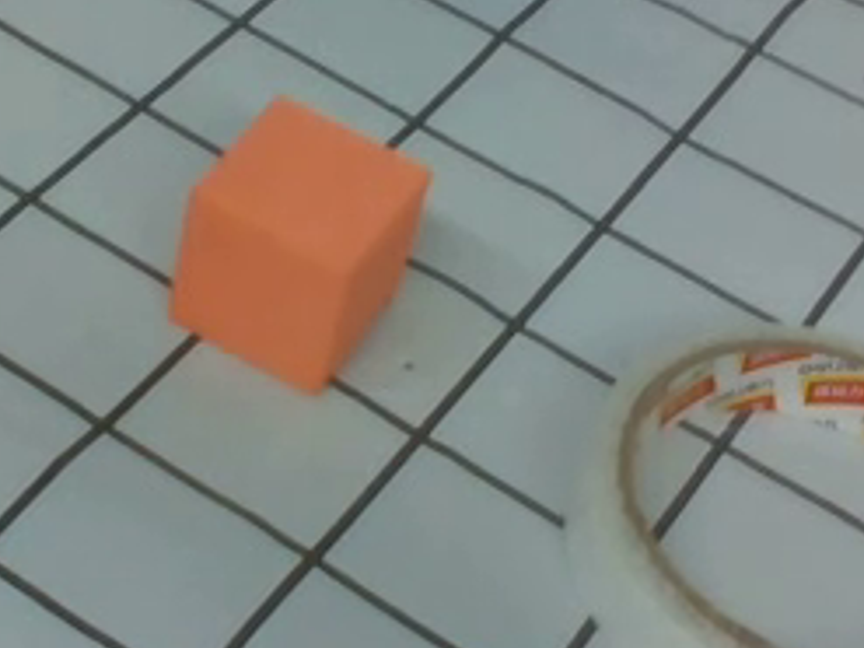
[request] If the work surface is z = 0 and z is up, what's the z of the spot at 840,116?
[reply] Its height is 0mm.
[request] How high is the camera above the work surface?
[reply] The camera is at 318mm.
